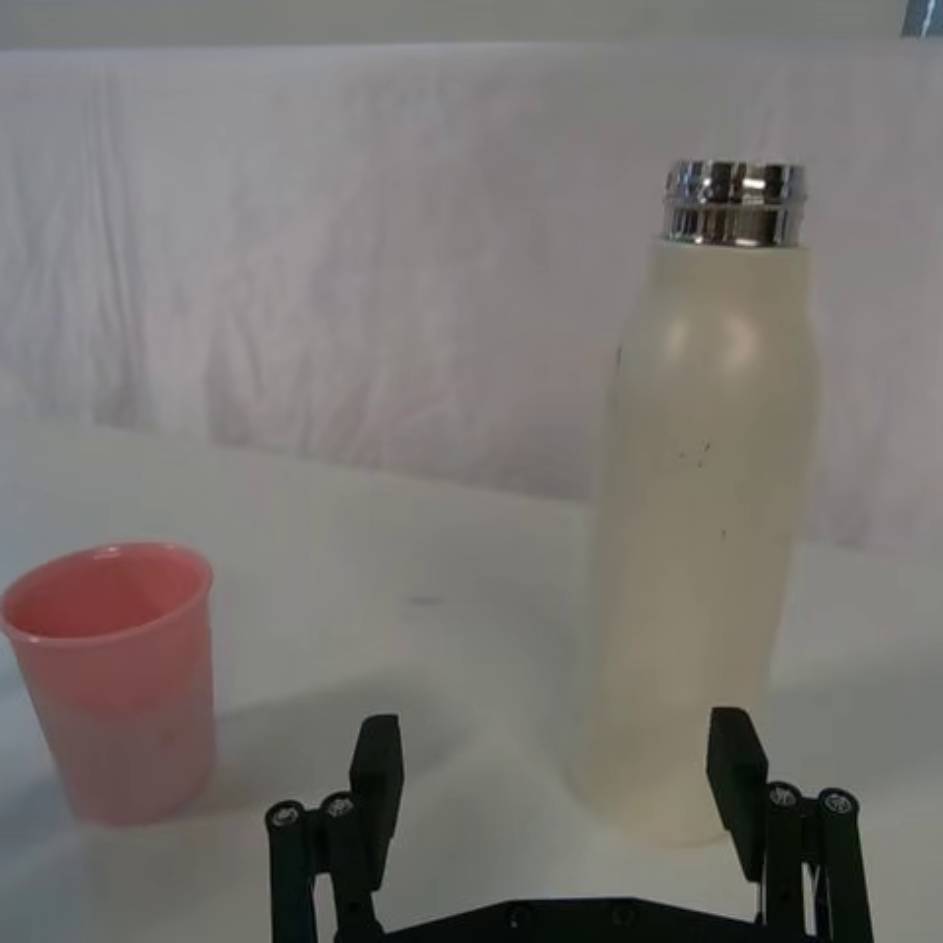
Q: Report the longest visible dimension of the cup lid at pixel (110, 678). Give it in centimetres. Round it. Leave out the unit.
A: 10
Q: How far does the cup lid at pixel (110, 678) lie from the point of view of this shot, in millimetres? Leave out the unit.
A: 244
